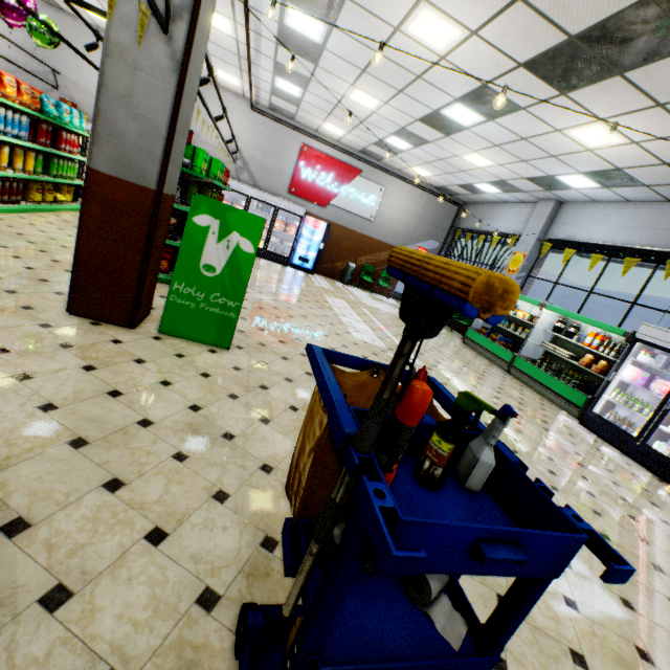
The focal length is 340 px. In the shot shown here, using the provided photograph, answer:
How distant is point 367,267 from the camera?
1466cm

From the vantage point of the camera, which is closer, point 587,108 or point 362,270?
point 587,108

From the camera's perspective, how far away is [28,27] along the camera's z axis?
20.1 ft

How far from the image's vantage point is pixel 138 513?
1.88 m

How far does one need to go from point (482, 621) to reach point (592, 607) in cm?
108

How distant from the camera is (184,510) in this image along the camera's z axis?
2.00 meters

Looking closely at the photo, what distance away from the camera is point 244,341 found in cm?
470

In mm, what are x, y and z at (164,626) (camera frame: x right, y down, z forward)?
(-741, 1270, 1459)

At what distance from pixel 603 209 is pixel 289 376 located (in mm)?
9713

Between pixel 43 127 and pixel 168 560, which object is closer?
pixel 168 560

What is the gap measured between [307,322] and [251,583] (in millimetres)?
5219

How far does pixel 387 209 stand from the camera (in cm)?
1410

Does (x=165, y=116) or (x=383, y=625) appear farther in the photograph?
(x=165, y=116)

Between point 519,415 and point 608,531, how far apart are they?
2.70 metres

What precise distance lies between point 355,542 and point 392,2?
21.4 ft

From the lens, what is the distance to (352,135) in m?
11.3

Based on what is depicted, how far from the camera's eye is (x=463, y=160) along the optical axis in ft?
32.0

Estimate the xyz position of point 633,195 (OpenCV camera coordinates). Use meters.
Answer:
(6.97, -3.26, 7.81)

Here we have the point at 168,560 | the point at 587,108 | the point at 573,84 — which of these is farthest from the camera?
the point at 587,108

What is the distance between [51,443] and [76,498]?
19.7 inches

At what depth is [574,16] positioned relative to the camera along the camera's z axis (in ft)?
12.7

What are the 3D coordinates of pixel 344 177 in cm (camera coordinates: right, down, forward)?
(39, -623, 1324)

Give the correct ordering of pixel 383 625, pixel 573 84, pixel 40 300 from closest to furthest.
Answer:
pixel 383 625 → pixel 40 300 → pixel 573 84
